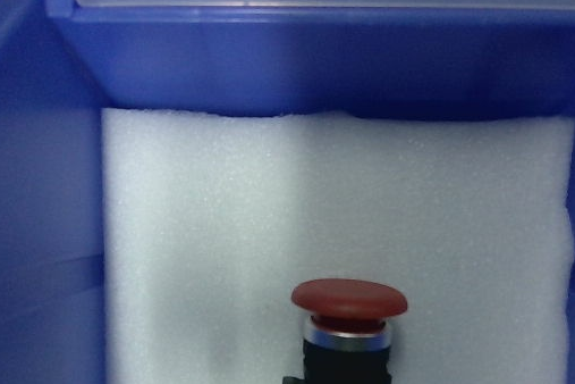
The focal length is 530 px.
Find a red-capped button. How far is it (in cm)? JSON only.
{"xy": [332, 298], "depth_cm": 16.5}
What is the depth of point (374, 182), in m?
0.192
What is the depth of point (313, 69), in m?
0.171
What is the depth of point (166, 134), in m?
0.190
